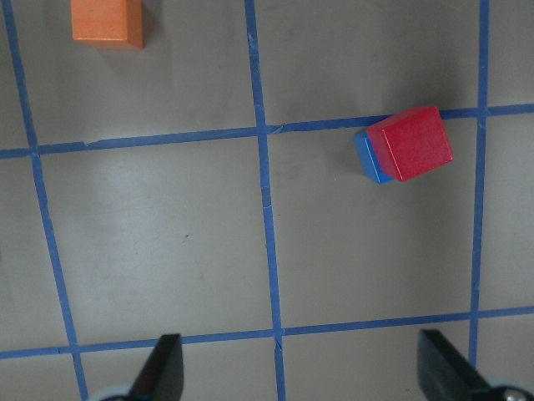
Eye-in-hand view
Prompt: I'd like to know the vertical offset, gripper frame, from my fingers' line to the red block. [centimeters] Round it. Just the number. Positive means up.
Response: +9

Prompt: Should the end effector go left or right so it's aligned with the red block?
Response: right

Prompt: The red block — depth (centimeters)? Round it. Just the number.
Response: 33

